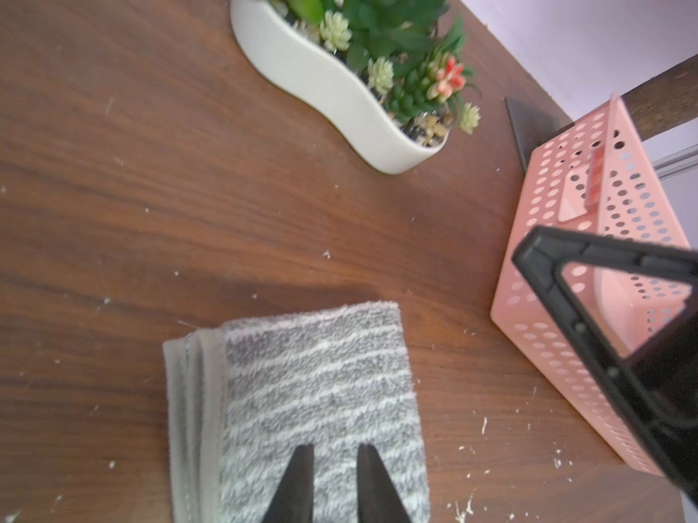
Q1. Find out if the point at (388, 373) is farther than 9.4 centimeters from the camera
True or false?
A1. true

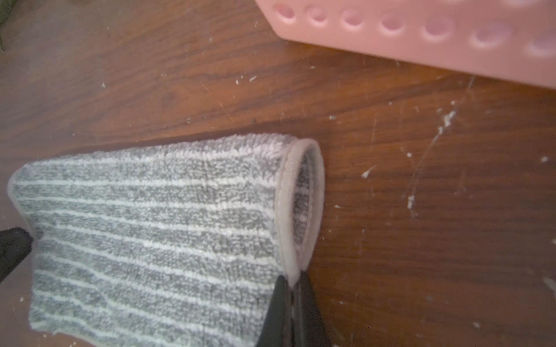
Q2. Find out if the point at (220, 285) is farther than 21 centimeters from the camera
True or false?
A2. false

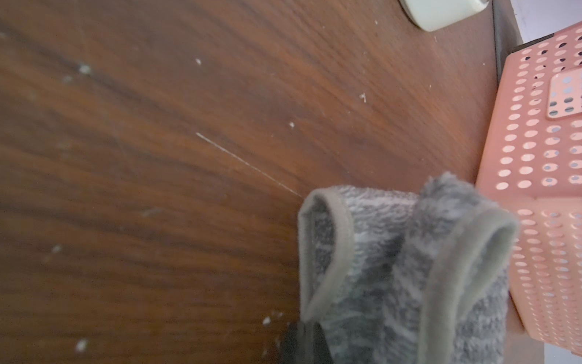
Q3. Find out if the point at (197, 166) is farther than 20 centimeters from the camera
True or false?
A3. false

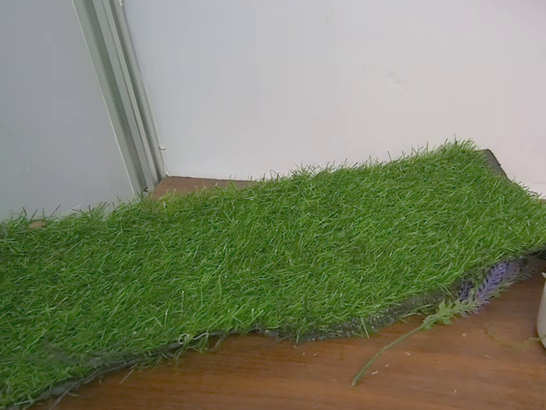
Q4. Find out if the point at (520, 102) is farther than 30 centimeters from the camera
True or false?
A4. true

